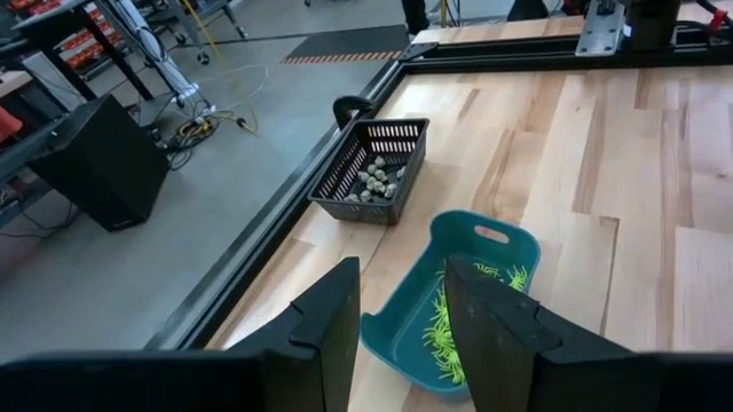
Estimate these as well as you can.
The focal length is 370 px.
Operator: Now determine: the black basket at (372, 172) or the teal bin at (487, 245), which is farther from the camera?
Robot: the black basket
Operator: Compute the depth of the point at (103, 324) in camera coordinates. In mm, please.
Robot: 1670 mm
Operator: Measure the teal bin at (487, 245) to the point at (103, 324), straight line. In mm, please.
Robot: 1930 mm
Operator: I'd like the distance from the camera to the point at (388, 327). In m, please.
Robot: 0.333 m
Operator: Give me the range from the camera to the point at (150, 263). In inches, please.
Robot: 73.5 in
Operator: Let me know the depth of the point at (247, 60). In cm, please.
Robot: 353.2 cm
